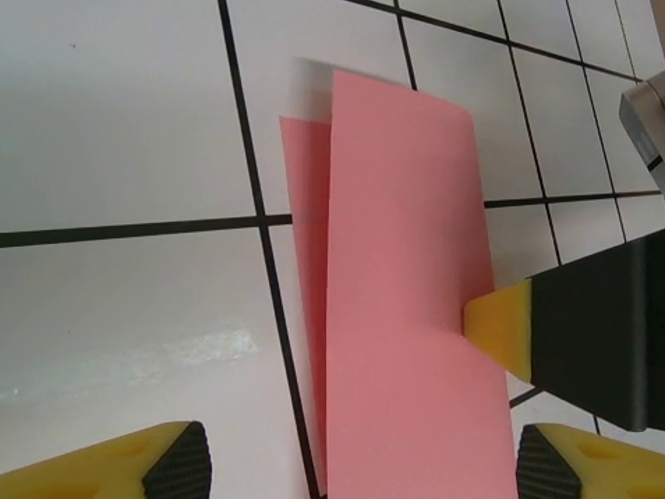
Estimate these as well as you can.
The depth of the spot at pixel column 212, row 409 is 173 mm.
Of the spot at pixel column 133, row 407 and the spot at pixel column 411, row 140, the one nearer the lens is the spot at pixel column 133, row 407.
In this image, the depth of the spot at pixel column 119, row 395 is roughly 157 mm.
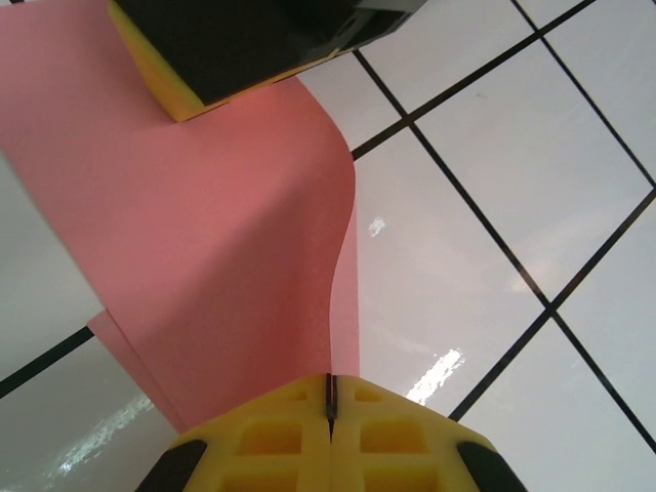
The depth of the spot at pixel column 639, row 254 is 192 mm.
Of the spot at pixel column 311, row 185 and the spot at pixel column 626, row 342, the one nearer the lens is the spot at pixel column 311, row 185.
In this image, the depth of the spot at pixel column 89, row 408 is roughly 117 mm.
